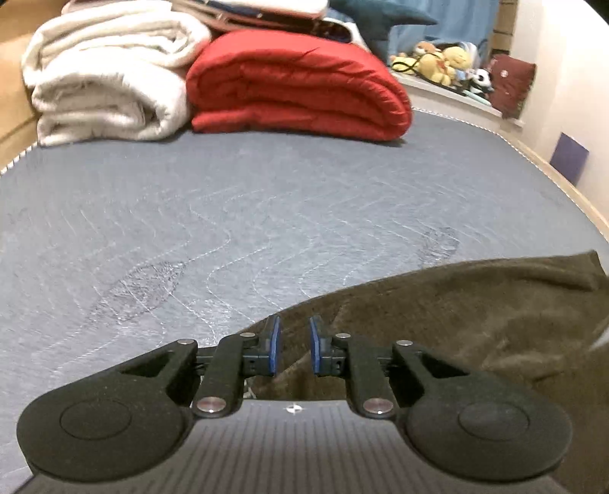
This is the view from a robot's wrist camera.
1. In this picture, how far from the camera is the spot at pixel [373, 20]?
59.3 cm.
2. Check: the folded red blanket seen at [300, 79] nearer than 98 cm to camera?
Yes.
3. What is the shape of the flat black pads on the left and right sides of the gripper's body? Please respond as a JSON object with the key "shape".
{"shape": "rounded"}
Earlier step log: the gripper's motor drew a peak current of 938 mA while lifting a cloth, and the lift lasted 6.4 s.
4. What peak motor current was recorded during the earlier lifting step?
938 mA
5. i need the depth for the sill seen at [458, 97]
106.4 cm.
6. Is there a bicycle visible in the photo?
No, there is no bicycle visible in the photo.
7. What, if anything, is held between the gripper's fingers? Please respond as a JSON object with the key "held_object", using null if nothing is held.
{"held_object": null}
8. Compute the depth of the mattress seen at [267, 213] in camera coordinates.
43.3 cm.
